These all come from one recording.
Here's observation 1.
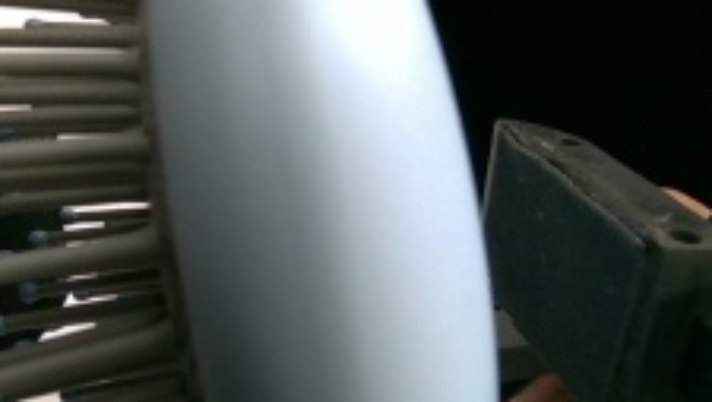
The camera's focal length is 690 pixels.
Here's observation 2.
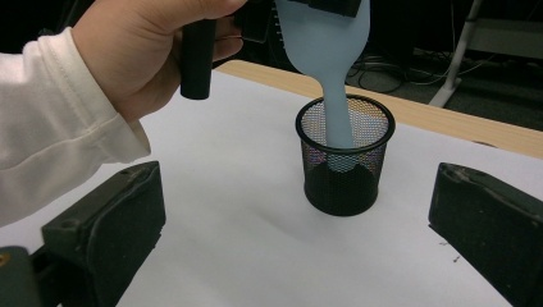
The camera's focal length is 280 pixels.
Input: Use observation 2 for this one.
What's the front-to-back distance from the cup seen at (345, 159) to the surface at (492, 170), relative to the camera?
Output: Around 7.8cm, I think.
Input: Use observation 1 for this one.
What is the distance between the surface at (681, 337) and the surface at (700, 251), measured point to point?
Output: 1.3cm or so.
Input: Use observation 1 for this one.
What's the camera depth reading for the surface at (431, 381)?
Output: That's 6.2cm.
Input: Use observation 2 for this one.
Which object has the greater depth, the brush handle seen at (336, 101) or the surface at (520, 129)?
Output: The surface at (520, 129) is the more distant one.
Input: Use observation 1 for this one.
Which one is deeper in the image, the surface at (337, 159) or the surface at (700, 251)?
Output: That's the surface at (700, 251).
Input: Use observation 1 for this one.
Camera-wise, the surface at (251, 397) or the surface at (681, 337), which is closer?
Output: The surface at (251, 397), by the look of it.
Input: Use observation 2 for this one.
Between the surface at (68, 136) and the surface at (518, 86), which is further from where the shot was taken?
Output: The surface at (518, 86) is further.
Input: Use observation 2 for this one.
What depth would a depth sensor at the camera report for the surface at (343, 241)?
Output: It's about 27.5cm away.
